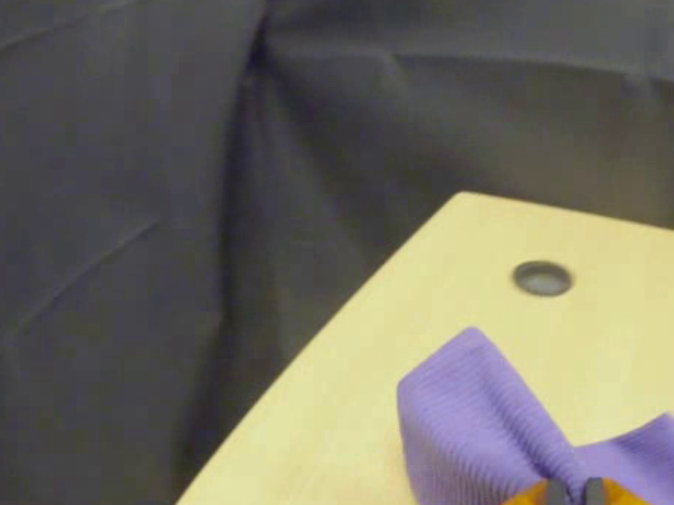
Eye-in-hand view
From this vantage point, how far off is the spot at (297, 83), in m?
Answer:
About 0.775 meters from the camera.
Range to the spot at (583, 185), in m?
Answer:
I'd estimate 0.497 meters.
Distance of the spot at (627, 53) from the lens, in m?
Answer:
0.421 meters.
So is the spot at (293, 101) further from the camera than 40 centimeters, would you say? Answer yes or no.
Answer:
yes
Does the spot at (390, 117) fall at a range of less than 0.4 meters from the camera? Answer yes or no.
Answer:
no
